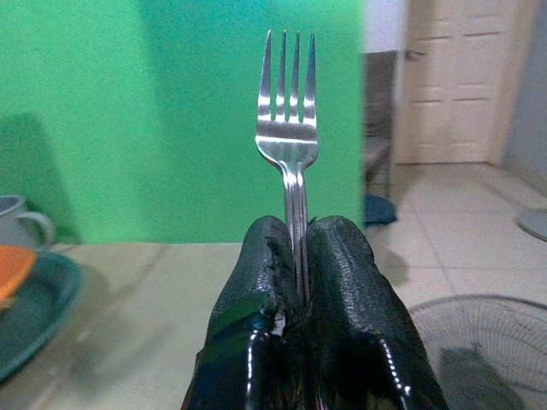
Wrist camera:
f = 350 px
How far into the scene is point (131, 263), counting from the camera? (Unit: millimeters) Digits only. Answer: 412
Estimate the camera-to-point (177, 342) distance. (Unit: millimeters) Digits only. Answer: 283
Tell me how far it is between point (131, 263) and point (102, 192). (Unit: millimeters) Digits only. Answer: 96
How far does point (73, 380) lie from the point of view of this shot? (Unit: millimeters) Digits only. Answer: 253
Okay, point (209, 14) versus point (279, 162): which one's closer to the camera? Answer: point (279, 162)
